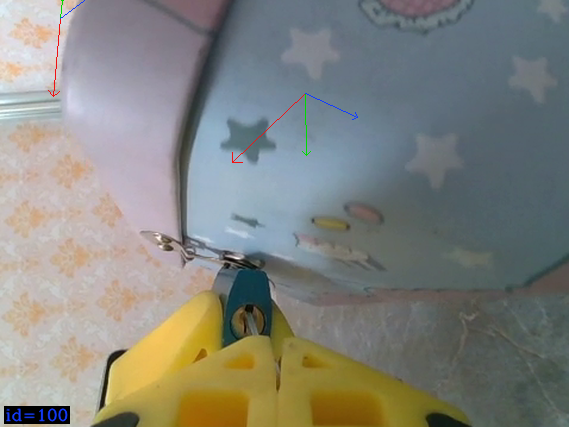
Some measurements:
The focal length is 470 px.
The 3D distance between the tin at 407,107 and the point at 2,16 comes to 0.688 metres.
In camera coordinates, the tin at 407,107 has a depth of 0.066 metres.
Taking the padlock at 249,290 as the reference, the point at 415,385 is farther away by 0.149 metres.
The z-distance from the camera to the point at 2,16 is 0.583 metres.
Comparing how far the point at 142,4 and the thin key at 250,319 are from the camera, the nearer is the point at 142,4.
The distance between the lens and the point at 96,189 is 0.726 metres.
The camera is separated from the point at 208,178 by 0.079 metres.
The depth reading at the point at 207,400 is 0.074 metres.
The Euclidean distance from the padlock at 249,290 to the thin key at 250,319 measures 0.006 metres.
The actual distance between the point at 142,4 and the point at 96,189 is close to 0.717 metres.
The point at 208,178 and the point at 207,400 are 0.035 metres apart.
